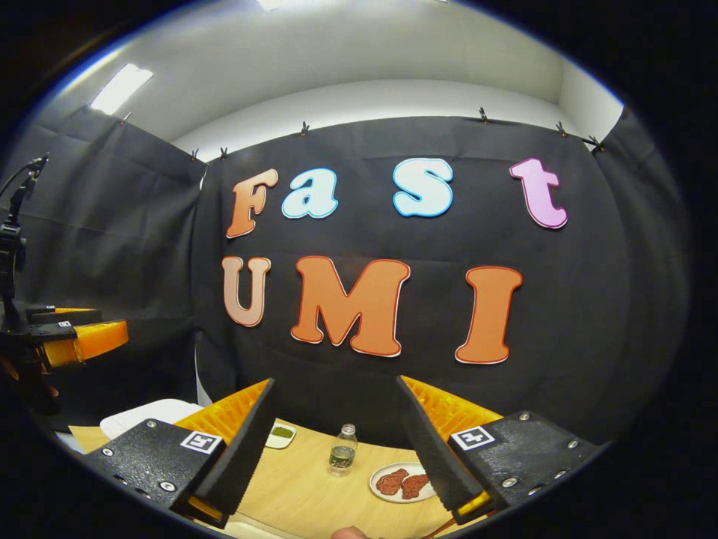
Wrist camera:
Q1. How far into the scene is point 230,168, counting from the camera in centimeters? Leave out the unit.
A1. 94

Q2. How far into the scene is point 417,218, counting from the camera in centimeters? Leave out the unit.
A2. 65

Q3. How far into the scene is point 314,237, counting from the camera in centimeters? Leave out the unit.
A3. 73

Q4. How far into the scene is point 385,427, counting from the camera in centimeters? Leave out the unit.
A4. 59

